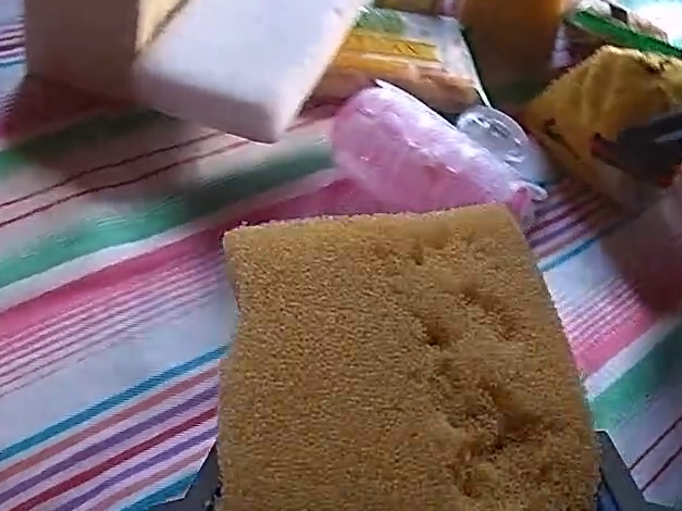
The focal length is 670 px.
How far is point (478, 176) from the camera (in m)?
0.205
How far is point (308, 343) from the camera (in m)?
0.108
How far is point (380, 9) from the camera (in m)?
0.291
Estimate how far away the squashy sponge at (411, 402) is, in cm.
10.9
